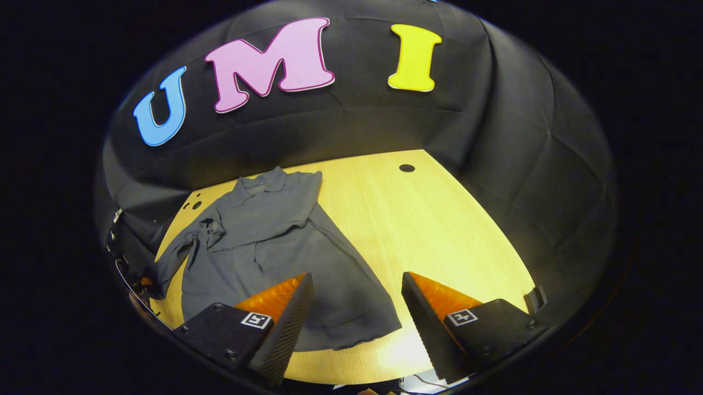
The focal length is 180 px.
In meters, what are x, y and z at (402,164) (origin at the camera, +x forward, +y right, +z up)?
(0.622, 0.185, 0.159)

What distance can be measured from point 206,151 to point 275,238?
47.1 centimetres

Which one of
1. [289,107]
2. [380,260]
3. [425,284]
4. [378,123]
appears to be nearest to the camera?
[425,284]

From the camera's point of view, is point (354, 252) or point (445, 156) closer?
point (354, 252)

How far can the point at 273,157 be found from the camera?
0.582 m

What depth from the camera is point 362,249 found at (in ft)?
1.195

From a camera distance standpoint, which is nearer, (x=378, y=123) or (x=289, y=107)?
(x=289, y=107)

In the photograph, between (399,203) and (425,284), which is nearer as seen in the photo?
(425,284)

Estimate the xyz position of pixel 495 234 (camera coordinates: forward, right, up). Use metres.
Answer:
(0.330, 0.356, -0.092)

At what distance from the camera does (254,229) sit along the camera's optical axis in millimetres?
412

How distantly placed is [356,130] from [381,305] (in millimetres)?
577

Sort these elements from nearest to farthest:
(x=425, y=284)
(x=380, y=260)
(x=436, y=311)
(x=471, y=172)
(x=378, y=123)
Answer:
(x=436, y=311)
(x=425, y=284)
(x=380, y=260)
(x=378, y=123)
(x=471, y=172)

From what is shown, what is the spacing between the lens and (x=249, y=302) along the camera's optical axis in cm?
8.2

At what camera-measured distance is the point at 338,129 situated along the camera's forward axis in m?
0.545

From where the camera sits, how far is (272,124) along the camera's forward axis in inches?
18.12

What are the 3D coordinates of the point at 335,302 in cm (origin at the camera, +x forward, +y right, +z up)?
(26.4, -3.1, -20.0)

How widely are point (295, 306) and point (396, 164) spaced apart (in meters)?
0.614

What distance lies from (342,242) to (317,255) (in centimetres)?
6.4

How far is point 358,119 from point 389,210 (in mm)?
349

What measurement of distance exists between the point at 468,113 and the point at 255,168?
914 millimetres

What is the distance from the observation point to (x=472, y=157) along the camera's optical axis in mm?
625

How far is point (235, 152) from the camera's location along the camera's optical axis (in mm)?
510

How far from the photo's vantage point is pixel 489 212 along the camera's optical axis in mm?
603
